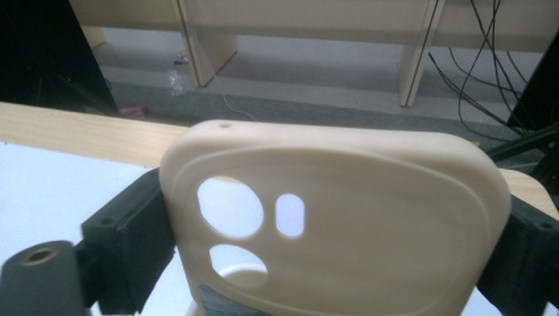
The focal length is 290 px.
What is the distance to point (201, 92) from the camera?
5.596 feet

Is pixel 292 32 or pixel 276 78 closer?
pixel 292 32

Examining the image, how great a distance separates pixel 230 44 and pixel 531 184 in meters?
1.97

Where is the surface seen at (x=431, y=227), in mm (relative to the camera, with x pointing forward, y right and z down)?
(66, 35, 16)

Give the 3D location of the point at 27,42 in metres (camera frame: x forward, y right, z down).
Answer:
(1.107, -0.981, -0.449)

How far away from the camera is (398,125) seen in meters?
1.41

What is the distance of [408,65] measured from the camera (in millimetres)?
1410

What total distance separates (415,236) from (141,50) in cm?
253.8

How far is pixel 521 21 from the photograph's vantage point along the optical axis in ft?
3.68

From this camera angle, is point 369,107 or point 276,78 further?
point 276,78

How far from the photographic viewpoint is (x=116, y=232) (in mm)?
64

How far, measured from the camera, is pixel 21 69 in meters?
1.16

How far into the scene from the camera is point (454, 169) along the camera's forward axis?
0.199ft

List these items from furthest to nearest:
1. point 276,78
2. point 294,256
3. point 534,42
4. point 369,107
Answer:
point 276,78 → point 369,107 → point 534,42 → point 294,256

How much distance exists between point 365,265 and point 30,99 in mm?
1656

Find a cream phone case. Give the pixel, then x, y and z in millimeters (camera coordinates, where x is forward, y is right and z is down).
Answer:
(369, 198), at (66, 21, 9)

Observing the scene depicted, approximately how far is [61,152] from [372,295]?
0.38 m

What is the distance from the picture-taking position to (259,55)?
2.06m
